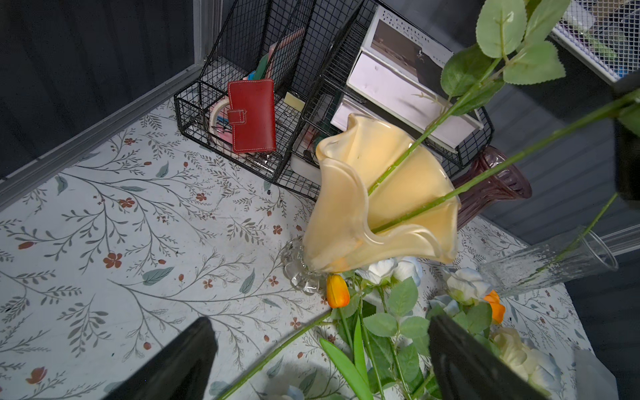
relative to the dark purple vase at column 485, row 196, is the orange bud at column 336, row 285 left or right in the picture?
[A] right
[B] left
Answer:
B
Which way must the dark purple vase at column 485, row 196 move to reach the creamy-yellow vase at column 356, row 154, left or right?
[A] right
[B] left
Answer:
B
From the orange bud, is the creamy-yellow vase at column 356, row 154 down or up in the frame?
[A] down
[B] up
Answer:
B
